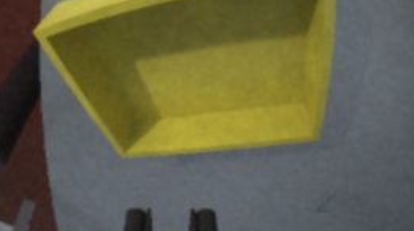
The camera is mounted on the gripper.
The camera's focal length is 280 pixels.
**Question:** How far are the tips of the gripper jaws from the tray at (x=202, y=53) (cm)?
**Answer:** The gap is 15.1 centimeters.

